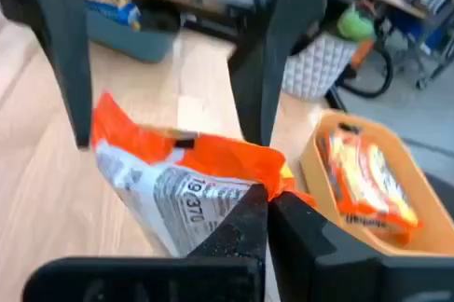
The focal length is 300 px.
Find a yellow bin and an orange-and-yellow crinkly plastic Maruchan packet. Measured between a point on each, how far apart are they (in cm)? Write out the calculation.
Yellow bin: at (438, 240), depth ≈ 33.2 cm
Orange-and-yellow crinkly plastic Maruchan packet: at (372, 200), depth ≈ 32.5 cm
Difference in the image plane ≈ 9.0 cm
Depth difference = 33.2 - 32.5 = 0.7 cm
Distance = √(difference in the image plane² + depth difference²) = √(9.0² + 0.7²) = 9.0 cm
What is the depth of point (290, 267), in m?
0.073
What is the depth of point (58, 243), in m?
0.244
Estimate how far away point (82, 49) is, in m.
0.102
